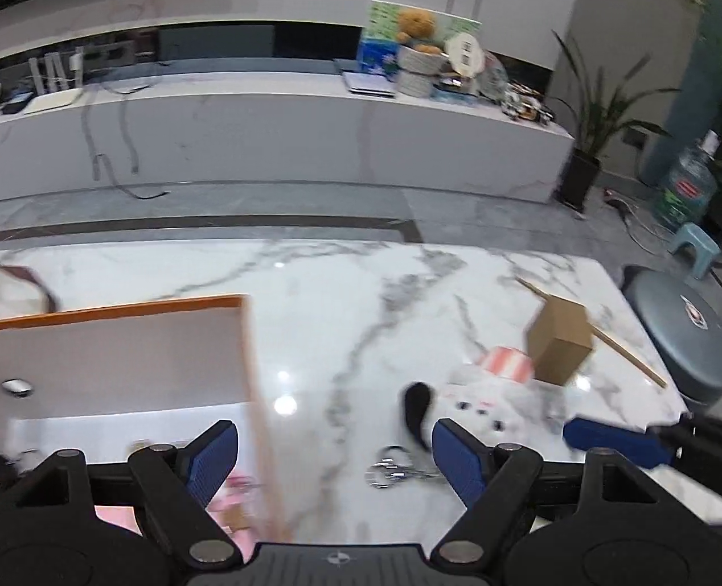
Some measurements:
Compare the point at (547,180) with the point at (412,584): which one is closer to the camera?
the point at (412,584)
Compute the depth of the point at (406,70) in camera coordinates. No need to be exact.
about 1251 mm
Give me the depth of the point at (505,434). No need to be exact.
about 255 mm
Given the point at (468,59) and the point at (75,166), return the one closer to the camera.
the point at (75,166)
